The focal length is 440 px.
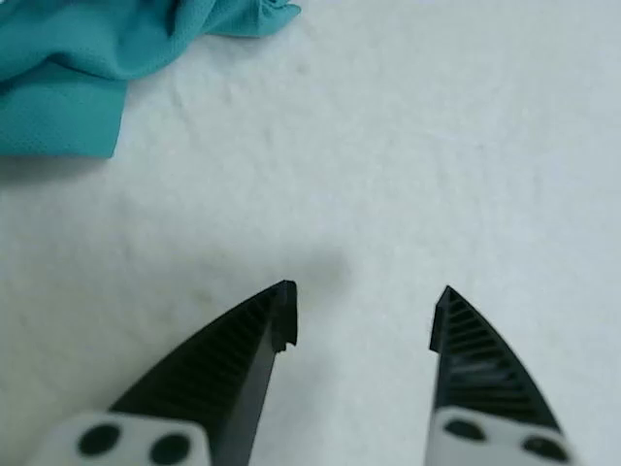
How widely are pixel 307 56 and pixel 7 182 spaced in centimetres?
11.3

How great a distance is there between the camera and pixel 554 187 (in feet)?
0.600

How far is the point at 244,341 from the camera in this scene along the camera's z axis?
0.103 meters

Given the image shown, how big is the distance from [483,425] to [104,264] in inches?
4.69

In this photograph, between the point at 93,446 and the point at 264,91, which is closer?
the point at 93,446

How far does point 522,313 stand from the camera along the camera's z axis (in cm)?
16.7

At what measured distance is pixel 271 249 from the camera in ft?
0.501

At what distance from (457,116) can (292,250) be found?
0.090 m

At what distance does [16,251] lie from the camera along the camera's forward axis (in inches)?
5.37

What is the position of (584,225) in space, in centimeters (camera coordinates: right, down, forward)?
(10.9, -0.3, 18.2)

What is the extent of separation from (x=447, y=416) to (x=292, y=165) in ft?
0.348

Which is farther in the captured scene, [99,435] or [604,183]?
[604,183]

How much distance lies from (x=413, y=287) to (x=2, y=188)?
141 millimetres

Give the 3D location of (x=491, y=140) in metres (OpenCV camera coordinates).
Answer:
(0.071, -0.039, 0.182)

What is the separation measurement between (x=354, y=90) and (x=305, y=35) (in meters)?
0.030

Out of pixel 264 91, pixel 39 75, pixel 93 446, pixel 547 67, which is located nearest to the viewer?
pixel 93 446

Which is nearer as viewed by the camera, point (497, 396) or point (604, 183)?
point (497, 396)

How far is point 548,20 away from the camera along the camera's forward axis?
0.665 feet

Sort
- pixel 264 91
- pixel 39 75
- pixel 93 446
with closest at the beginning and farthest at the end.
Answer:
pixel 93 446
pixel 39 75
pixel 264 91

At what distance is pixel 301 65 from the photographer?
6.73 inches

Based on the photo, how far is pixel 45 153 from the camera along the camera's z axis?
13.5 cm

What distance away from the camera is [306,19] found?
17.6cm

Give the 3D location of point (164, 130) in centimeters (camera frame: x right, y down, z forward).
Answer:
(-5.5, -3.6, 15.4)
